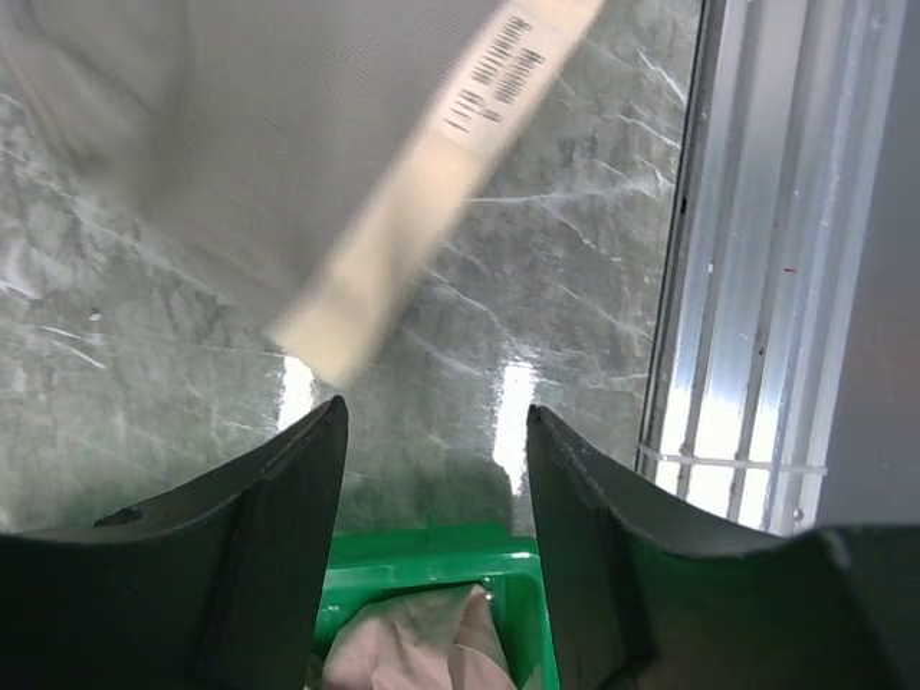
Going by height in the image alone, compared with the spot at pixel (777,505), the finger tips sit higher.
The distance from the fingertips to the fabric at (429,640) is 14.0 centimetres.
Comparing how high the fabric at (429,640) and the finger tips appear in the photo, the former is lower.
